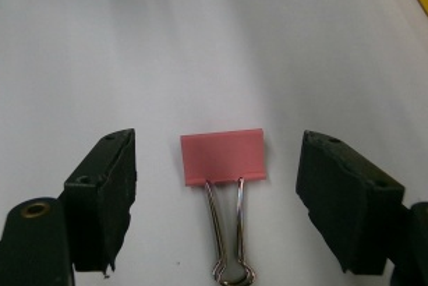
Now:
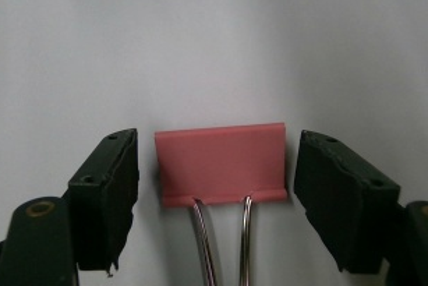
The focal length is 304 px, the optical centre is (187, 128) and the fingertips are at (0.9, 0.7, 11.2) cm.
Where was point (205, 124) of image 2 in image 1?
[211, 131]
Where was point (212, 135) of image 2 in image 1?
[216, 136]
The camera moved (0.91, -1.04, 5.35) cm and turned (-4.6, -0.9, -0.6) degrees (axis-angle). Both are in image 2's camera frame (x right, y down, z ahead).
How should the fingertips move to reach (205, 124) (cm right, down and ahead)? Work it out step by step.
Match in image 1: (211, 131)
Lens distortion: small
With the camera's turn undone = (211, 131) rotated by (4.6, 0.9, 0.6) degrees = (216, 107)
Disparity in y = 107 − 124 = -17 px
Pixels from centre = 107 − 128 = -21 px
Depth = (focal length × move down − pixels from centre × move ahead) ÷ disparity = (304 × (-1.04) − (-21) × 5.35) ÷ (-17) = (-316.16 − (-112.35)) ÷ (-17) = -203.81 ÷ (-17) = 12.0 cm
Right of the camera = (x − centre x) × depth ÷ focal length = (205 − 187) × 12.0 ÷ 304 = 0.7 cm
Down from the camera = (y − centre y) × depth ÷ focal length = (124 − 128) × 12.0 ÷ 304 = -0.2 cm
Offset = (right, down, depth) − fingertips = (0.7, -0.2, 12.0) − (0.9, 0.7, 11.2) = (-0.2, -0.9, 0.8) cm
Would closing now pinch that exact spot? maybe
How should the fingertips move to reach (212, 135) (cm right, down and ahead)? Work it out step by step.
Match in image 1: (216, 136)
Lens distortion: small
With the camera's turn undone = (216, 136) rotated by (4.6, 0.9, 0.6) degrees = (221, 112)
Disparity in y = 112 − 135 = -23 px
Pixels from centre = 112 − 128 = -16 px
Depth = (focal length × move down − pixels from centre × move ahead) ÷ disparity = (304 × (-1.04) − (-16) × 5.35) ÷ (-23) = (-316.16 − (-85.6)) ÷ (-23) = -230.56 ÷ (-23) = 10.0 cm
Right of the camera = (x − centre x) × depth ÷ focal length = (212 − 187) × 10.0 ÷ 304 = 0.8 cm
Down from the camera = (y − centre y) × depth ÷ focal length = (135 − 128) × 10.0 ÷ 304 = 0.2 cm
Offset = (right, down, depth) − fingertips = (0.8, 0.2, 10.0) − (0.9, 0.7, 11.2) = (-0.1, -0.5, -1.2) cm
Would closing now pinch that exact spot? yes
